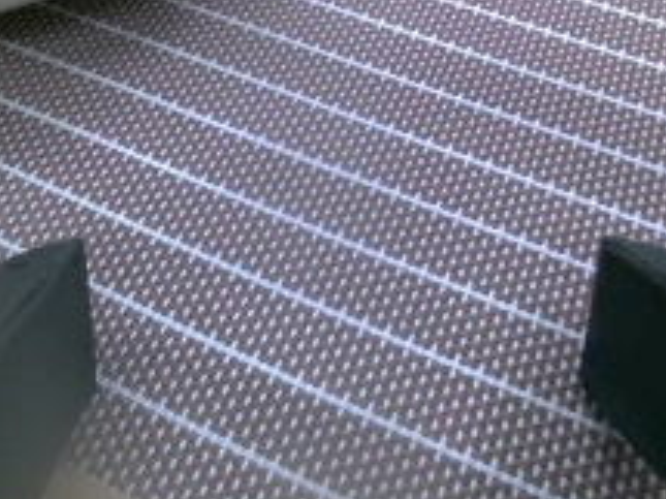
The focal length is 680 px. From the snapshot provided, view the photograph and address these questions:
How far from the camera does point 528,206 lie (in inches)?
4.77

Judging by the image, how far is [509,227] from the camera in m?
0.119

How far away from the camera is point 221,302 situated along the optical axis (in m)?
0.109

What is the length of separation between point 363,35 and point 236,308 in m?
0.065

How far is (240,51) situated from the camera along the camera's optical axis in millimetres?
135

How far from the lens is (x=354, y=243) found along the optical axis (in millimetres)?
116

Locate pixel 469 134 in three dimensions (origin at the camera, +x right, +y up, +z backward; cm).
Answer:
(2.5, 2.2, -12.8)

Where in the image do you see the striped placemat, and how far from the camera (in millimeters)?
[494,147], 127 millimeters

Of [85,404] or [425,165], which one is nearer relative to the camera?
[85,404]

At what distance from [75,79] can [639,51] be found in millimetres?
114

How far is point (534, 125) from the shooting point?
0.130 m

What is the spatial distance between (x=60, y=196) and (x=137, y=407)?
42 mm

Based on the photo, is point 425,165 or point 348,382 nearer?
point 348,382

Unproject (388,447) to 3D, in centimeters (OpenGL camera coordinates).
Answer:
(0.8, -2.9, -10.0)

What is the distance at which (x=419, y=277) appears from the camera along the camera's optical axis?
0.371ft

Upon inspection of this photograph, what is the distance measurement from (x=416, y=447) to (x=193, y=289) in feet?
0.140

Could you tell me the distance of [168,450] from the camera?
0.319 ft
